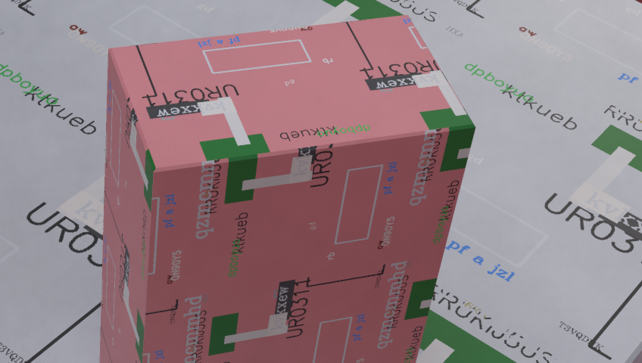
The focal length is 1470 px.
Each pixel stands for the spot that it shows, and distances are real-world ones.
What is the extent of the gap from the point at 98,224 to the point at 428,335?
150 mm

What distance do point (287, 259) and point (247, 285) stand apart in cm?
1.5

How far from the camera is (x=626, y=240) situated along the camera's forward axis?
667 mm

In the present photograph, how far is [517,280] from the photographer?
0.640 m

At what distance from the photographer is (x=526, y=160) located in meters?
0.699

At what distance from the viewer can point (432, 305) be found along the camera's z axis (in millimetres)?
623

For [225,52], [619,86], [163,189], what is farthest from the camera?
[619,86]

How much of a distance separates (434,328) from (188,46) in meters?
0.208

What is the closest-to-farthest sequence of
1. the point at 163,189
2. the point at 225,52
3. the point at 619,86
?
the point at 163,189 < the point at 225,52 < the point at 619,86

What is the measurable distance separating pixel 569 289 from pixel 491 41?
17.4 cm

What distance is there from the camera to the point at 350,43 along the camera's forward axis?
467 millimetres

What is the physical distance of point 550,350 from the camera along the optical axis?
0.612m

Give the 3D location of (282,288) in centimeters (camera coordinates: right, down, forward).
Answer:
(-1.2, 3.4, 46.8)

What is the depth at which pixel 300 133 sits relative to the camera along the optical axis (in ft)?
1.418

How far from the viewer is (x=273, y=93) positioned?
17.48 inches

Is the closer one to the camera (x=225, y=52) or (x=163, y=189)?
(x=163, y=189)

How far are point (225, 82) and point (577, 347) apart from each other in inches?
9.43

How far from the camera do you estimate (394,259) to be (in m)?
0.476

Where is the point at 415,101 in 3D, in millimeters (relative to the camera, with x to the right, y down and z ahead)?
(29, -24, 449)

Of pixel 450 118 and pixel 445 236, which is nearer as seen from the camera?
pixel 450 118

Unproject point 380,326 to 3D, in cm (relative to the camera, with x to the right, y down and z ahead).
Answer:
(2.0, 4.9, 49.9)

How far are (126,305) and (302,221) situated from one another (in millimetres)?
74
